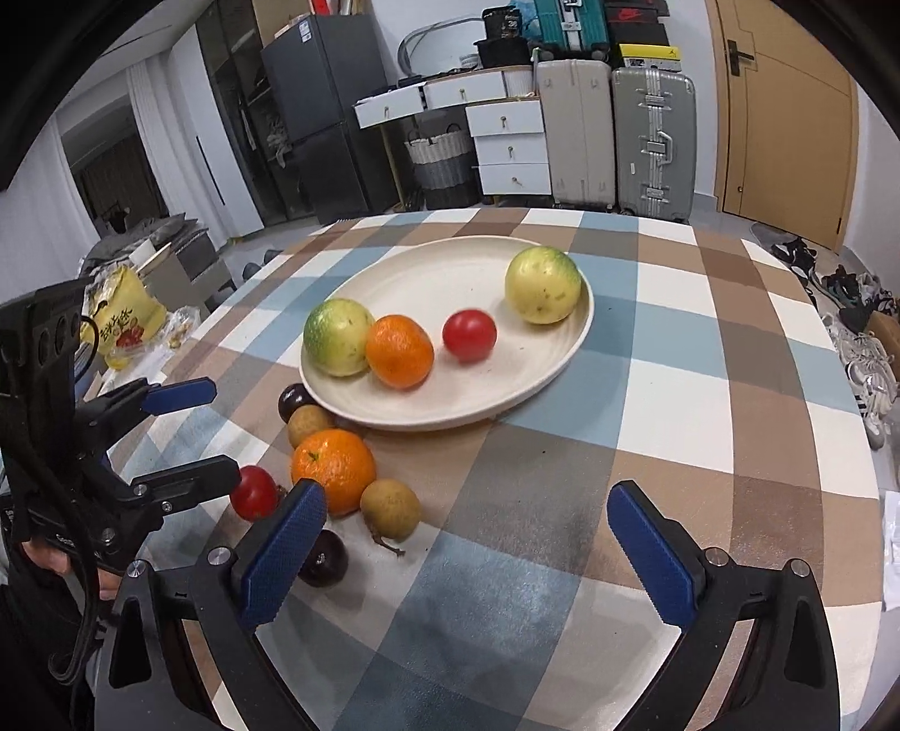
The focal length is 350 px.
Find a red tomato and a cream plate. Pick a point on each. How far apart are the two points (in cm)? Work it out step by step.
Red tomato: at (470, 331), depth ≈ 20.5 cm
Cream plate: at (426, 283), depth ≈ 30.6 cm
Gap across the image ≈ 7.4 cm
Depth gap = 30.6 - 20.5 = 10.1 cm
Straight-line distance = sqrt(gap across the image^2 + depth gap^2) = sqrt(7.4^2 + 10.1^2) = 12.5 cm
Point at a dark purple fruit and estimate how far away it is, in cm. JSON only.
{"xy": [326, 562], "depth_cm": 13.2}
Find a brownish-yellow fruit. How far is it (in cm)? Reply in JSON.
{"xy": [307, 420], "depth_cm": 18.5}
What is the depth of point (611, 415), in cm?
18.2
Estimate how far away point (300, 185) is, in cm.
208.0
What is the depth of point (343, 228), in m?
0.506
